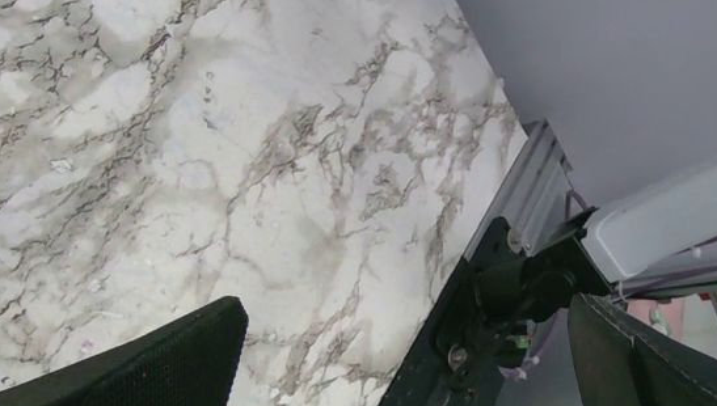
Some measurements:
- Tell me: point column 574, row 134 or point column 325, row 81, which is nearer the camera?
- I'd say point column 325, row 81.
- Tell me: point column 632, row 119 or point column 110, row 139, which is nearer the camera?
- I'd say point column 110, row 139.
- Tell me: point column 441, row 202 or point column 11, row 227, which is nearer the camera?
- I'd say point column 11, row 227.
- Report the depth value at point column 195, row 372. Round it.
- The depth is 12cm.
